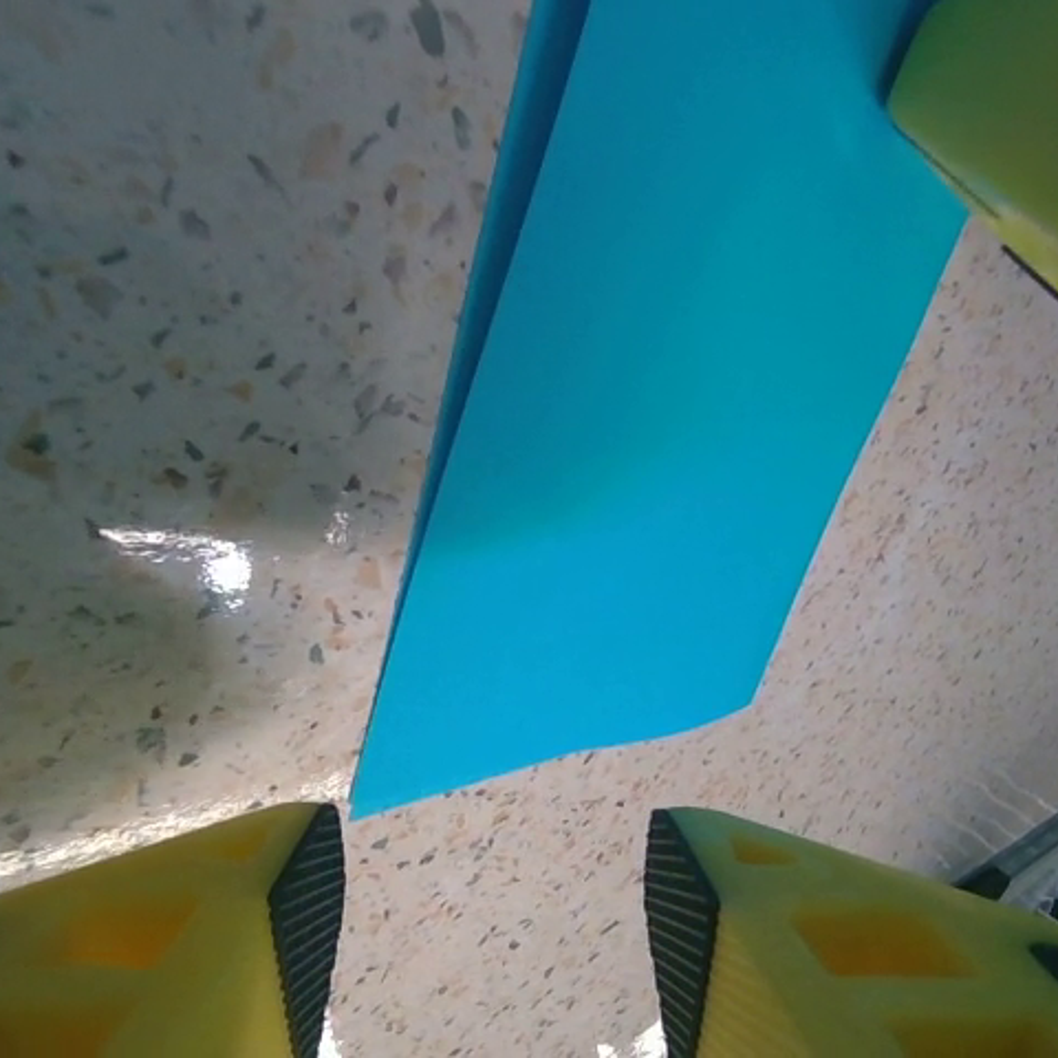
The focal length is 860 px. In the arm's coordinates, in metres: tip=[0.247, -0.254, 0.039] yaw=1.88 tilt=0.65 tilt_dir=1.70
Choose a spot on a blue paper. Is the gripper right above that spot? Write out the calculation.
Blue paper: at (735, 243)
Spot straight below the gripper: (362, 691)
Offset right in the image ≈ 0.061 m
Offset up in the image ≈ 0.049 m
Image right, in the arm's axes = (cos(yaw), sin(yaw)) = (cos(1.88), sin(1.88)) = (-0.304, 0.953)
Image up, in the arm's axes = (-sin(yaw), cos(yaw)) = (-0.953, -0.304)
Move = offset right * image right + offset up * image up = 0.061 * (-0.304, 0.953) + 0.049 * (-0.953, -0.304) = (-0.065, 0.043) m
Goal = tip + move = (0.247, -0.254) + (-0.065, 0.043) = (0.182, -0.211) m
Length of the move = sqrt((-0.065)^2 + 0.043^2) = 0.078 m
Lined up (within 0.02 m)? 0.078 >= 0.02, so no
